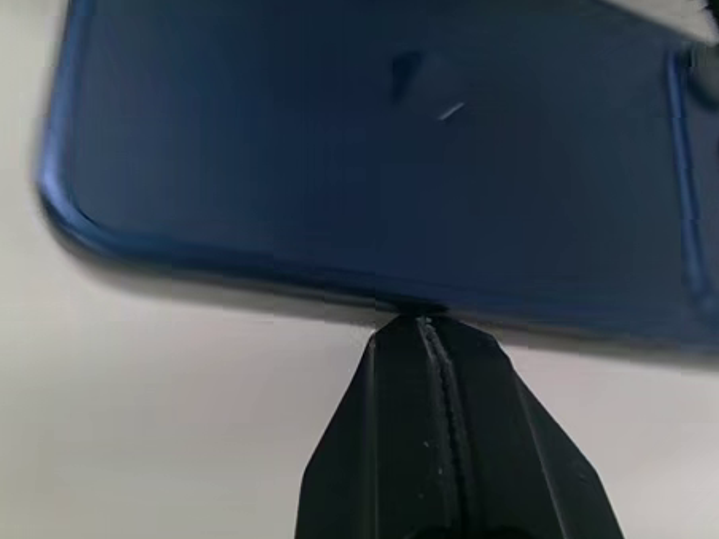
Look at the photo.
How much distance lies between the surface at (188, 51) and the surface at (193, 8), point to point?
About 0.7 cm apart.

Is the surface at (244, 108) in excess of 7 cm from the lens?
yes

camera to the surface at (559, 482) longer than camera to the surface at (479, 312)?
no

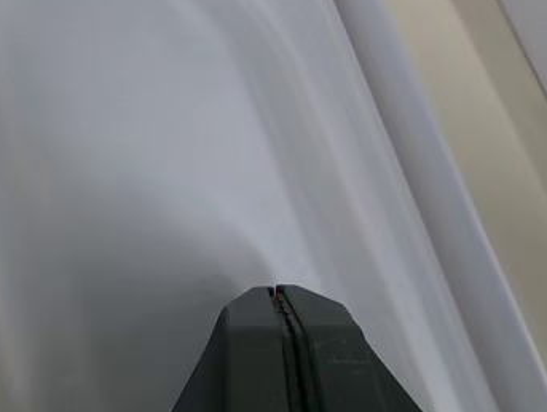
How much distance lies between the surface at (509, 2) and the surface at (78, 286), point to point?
About 15.5 cm apart.

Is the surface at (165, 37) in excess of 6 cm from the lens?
yes

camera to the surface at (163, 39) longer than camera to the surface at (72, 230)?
yes

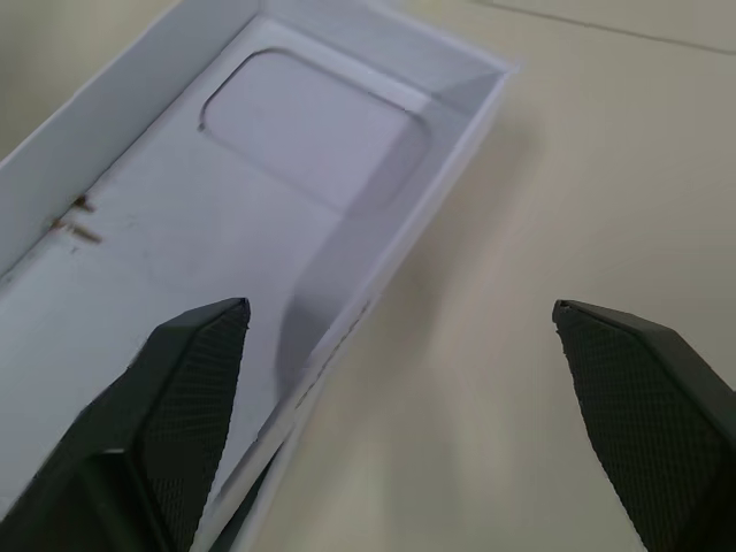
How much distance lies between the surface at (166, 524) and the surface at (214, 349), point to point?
About 2.8 cm apart.

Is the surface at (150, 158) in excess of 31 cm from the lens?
no

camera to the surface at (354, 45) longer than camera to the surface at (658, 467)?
yes

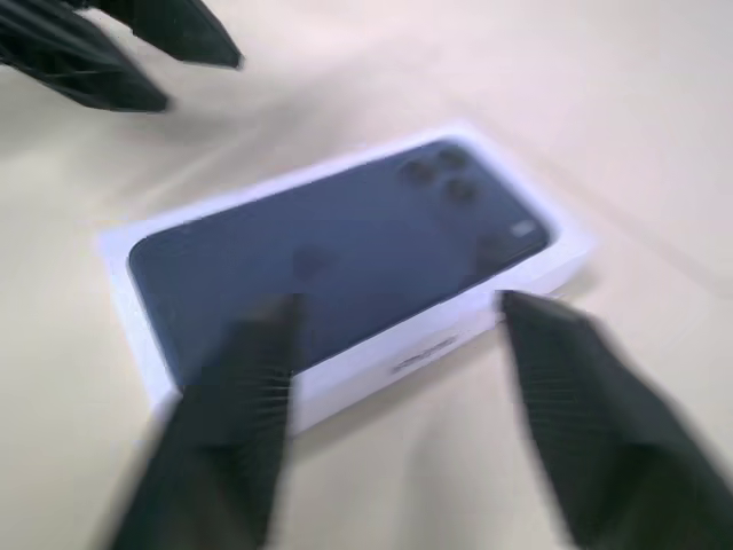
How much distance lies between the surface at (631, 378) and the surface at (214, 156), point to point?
About 22.3 cm apart.

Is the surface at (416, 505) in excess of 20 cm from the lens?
no

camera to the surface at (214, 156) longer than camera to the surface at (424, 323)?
yes

